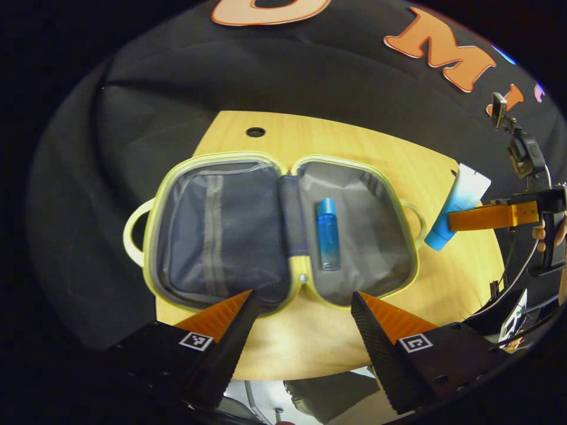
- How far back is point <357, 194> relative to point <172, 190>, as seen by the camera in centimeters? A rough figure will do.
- 10 cm.
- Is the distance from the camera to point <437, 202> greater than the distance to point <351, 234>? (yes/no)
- Yes.
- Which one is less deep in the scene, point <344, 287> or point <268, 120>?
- Point <344, 287>.
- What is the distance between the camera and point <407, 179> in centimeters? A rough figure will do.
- 49 cm.
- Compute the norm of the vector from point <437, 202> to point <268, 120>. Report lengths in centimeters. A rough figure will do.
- 62 cm.
